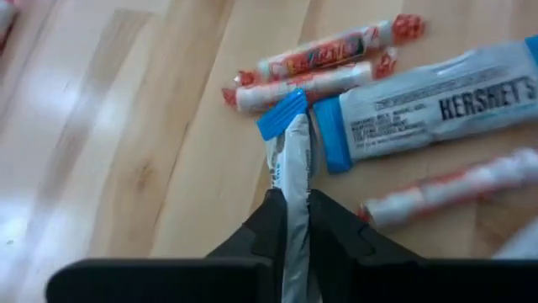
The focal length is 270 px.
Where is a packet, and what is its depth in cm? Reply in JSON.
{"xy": [458, 98], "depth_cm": 10.1}
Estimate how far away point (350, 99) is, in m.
0.115
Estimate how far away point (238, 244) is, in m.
0.064
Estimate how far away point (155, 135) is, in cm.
14.7
